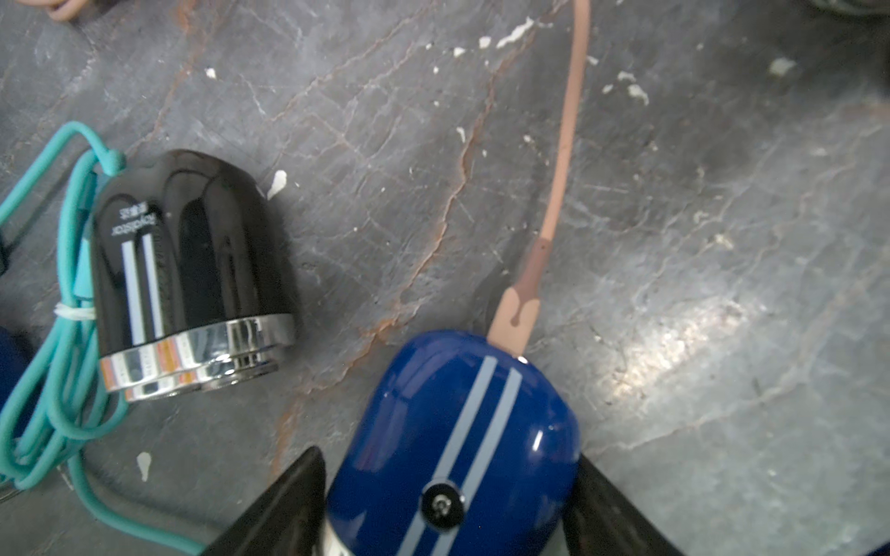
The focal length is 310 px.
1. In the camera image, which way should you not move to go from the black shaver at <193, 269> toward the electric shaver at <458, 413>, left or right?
Left
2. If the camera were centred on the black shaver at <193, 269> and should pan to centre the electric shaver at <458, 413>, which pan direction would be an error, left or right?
Left
